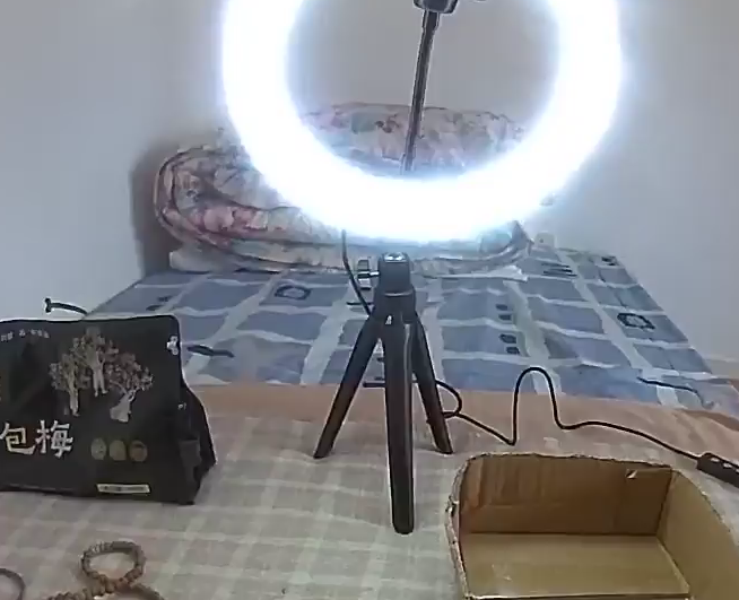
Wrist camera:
Which is farther from the spot the photo was taken from, the spot at (581, 205) or the spot at (533, 167)?
The spot at (581, 205)
Quick one: depth of the spot at (700, 75)?
About 1603 mm
How much more distant than the spot at (75, 41) is the spot at (137, 182)?
About 304 mm
Please tell me the depth of the spot at (274, 432) as seen from the camera.
About 644 mm
Depth reading at the spot at (478, 373)?
About 837 mm
Calculate the distance from the spot at (581, 205) to the spot at (137, 182).
About 1073 mm
